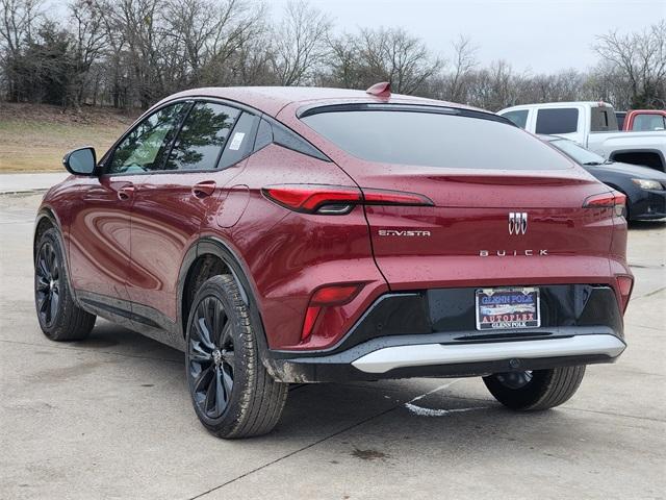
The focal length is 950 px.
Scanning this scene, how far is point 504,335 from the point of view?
12.9 feet

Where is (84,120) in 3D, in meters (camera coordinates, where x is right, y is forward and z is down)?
(-13.72, 52.62, -7.16)

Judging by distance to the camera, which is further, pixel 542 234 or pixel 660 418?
pixel 660 418

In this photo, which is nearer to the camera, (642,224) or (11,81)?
(642,224)

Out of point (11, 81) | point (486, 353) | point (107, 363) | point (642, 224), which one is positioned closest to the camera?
point (486, 353)

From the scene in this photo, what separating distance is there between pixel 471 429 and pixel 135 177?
2285 millimetres

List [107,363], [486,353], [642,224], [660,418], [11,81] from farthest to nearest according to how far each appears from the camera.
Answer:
[11,81] → [642,224] → [107,363] → [660,418] → [486,353]

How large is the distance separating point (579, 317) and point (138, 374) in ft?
8.65

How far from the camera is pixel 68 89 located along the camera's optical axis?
177 feet

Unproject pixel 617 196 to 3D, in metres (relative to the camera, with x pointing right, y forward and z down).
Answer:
(1.32, 4.40, -0.25)

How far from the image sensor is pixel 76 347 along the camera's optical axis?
620 cm

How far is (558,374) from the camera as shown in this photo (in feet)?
15.5

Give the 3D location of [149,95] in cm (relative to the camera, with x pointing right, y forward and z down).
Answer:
(-1169, 6059, -983)

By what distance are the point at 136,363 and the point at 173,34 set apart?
6019 centimetres

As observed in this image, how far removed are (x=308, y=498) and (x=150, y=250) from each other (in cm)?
193

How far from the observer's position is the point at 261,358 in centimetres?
393

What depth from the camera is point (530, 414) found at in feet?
16.1

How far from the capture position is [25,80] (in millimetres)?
52406

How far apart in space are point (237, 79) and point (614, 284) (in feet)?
203

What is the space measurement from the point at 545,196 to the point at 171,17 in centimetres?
6233

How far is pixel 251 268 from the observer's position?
3.99 m

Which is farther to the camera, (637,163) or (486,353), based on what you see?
(637,163)

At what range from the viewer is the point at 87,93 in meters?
58.0
